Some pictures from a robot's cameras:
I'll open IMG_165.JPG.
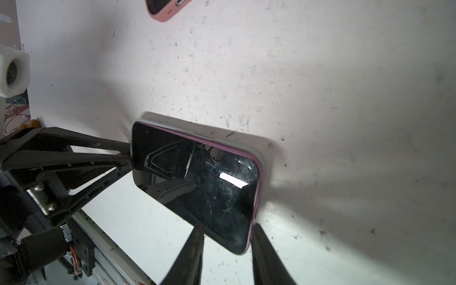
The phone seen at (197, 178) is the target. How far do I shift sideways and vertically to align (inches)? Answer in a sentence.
Lining up the fingers on the phone seen at (197, 178) means moving them 0.9 inches to the left and 0.1 inches up.
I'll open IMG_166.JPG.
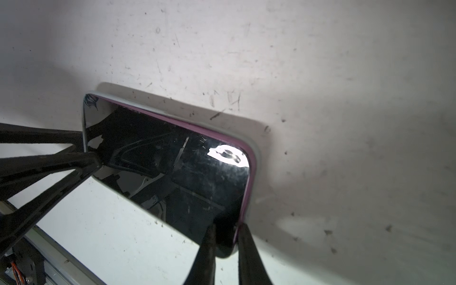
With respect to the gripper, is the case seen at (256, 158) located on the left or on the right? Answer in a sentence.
With the gripper as reference, the case seen at (256, 158) sits to the right.
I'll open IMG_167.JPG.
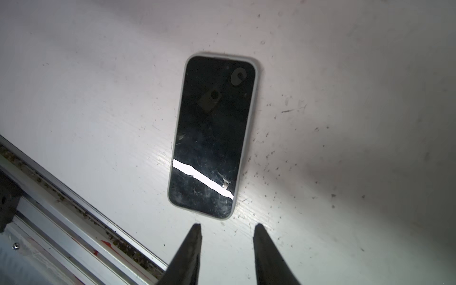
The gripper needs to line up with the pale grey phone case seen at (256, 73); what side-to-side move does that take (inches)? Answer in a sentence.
The sideways correction needed to align the end effector with the pale grey phone case seen at (256, 73) is 1.1 inches to the right.
